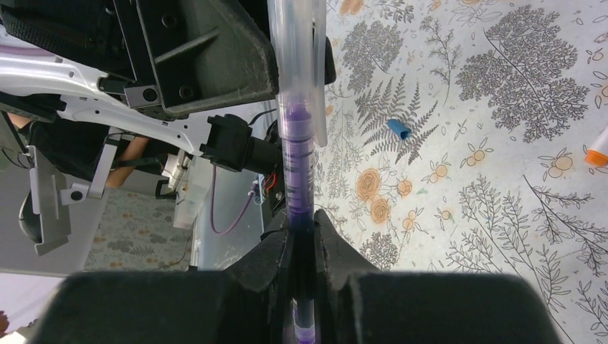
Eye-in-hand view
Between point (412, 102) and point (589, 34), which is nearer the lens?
Point (589, 34).
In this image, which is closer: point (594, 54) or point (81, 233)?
Point (594, 54).
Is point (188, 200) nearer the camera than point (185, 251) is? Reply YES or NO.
YES.
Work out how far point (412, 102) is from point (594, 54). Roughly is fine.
~156 millimetres.
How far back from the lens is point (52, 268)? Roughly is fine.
~1881 millimetres.
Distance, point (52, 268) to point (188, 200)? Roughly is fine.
~1538 millimetres.
